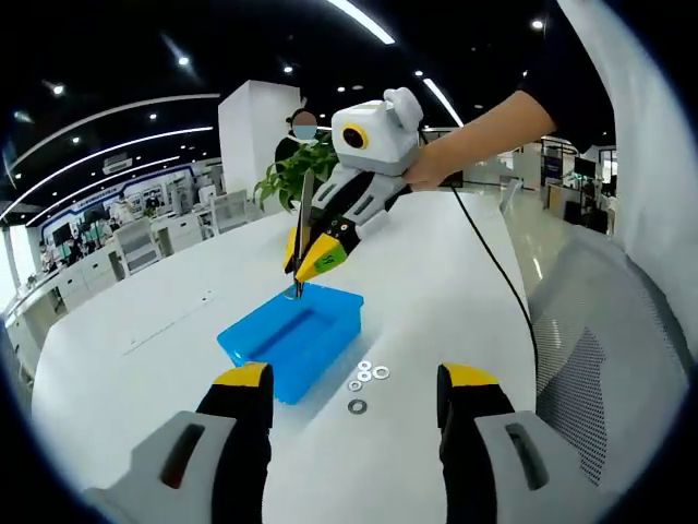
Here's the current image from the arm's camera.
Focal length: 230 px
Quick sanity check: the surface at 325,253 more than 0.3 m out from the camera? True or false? false
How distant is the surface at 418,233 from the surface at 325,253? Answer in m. About 0.575 m apart.
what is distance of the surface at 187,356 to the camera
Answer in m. Its depth is about 0.266 m.
